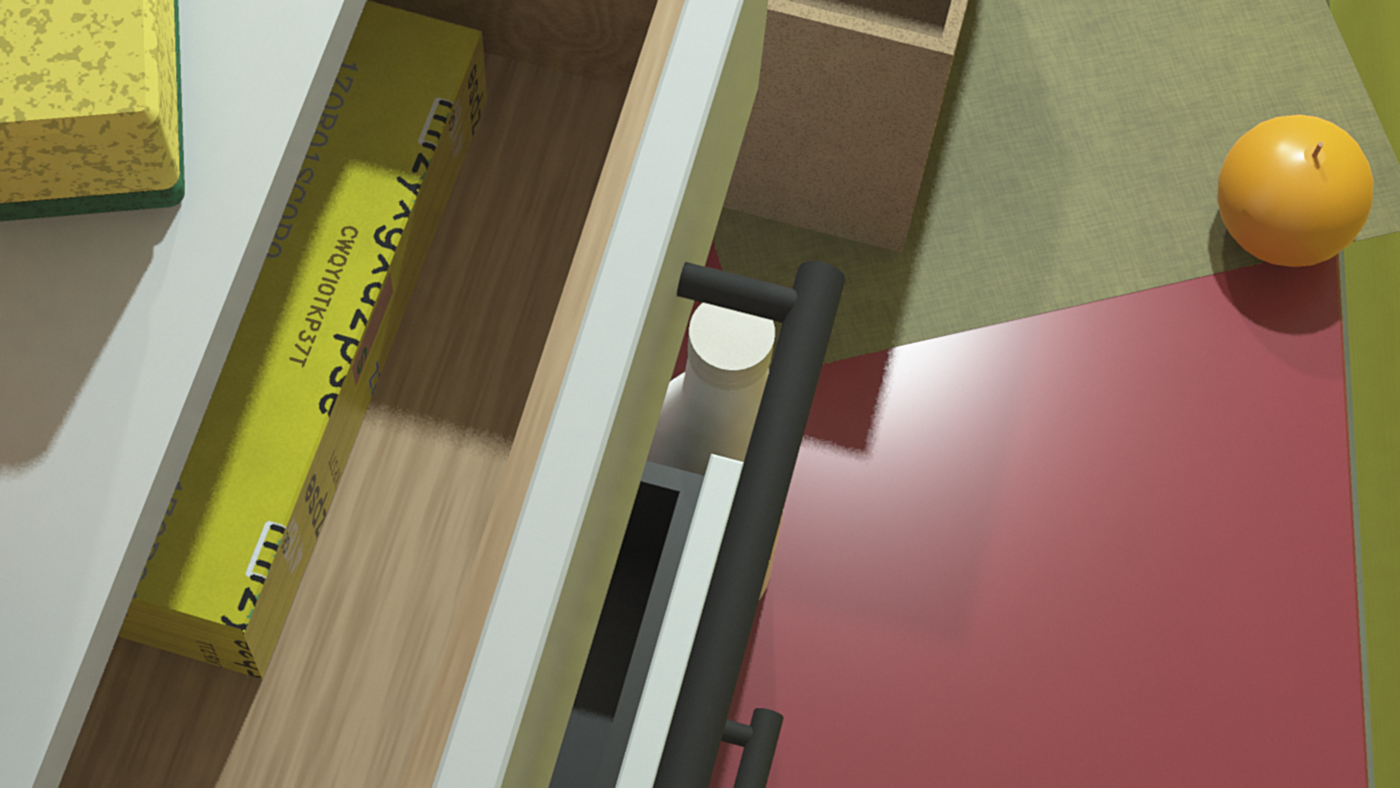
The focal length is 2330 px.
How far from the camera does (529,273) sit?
1.867 ft

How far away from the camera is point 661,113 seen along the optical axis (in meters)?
0.484

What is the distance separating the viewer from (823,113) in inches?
39.57

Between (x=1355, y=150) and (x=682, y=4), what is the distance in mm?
623

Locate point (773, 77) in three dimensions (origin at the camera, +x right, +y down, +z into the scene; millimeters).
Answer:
(31, -135, 990)

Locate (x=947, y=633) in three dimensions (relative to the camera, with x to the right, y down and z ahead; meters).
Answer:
(0.108, 0.105, 1.018)

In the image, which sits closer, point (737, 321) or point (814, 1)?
point (737, 321)

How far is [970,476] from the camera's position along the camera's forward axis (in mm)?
1049

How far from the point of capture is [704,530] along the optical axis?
0.799 metres

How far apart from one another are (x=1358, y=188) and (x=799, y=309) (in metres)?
0.612

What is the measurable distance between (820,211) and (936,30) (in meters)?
0.128

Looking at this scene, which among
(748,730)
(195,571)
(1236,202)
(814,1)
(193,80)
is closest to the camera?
(193,80)

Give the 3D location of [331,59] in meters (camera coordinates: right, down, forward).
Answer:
(-0.075, -0.068, 0.475)

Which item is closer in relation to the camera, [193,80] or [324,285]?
[193,80]

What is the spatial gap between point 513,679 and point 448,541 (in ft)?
0.365

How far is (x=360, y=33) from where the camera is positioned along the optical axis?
21.94 inches

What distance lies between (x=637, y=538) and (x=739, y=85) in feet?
1.182

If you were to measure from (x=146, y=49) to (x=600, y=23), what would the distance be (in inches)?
6.42

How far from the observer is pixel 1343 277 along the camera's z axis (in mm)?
1925

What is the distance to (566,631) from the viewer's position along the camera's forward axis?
0.470 metres

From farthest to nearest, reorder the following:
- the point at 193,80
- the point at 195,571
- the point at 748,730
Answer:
the point at 748,730, the point at 195,571, the point at 193,80

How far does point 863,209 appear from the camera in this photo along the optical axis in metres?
1.069
